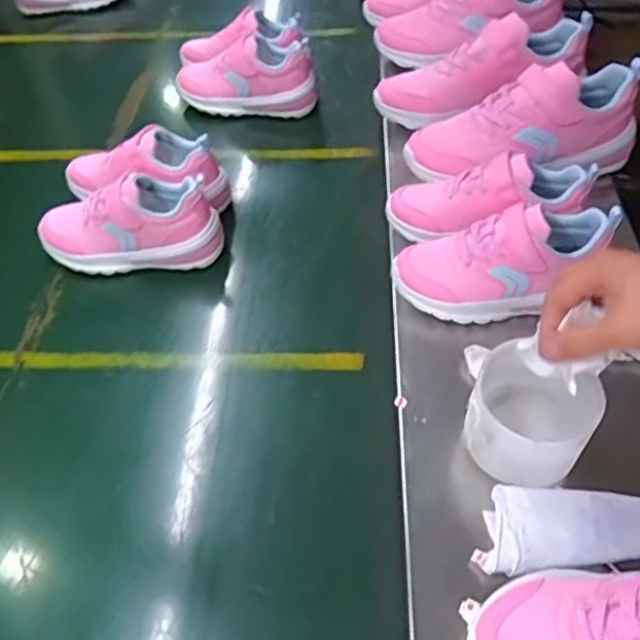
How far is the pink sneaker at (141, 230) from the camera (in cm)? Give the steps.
Opposite edges: (37, 229), (220, 219)
Real size across the view: about 20.6 cm
Size in the image = sqrt((220 - 37)^2 + (229 - 219)^2) = 183 px
Focal length: about 640 px
Depth = focal length * real size / size in the image = 640 * 20.6 / 183 = 72.0 cm
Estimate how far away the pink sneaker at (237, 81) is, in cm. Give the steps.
Opposite edges: (175, 76), (315, 81)
Real size across the view: about 20.3 cm
Size in the image = sqrt((315 - 175)^2 + (81 - 76)^2) = 140 px
Depth = focal length * real size / size in the image = 640 * 20.3 / 140 = 92.8 cm
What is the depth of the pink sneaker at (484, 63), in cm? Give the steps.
Opposite edges: (373, 102), (591, 26)
Real size across the view: about 29.1 cm
Size in the image = sqrt((591 - 373)^2 + (102 - 26)^2) = 231 px
Depth = focal length * real size / size in the image = 640 * 29.1 / 231 = 80.6 cm
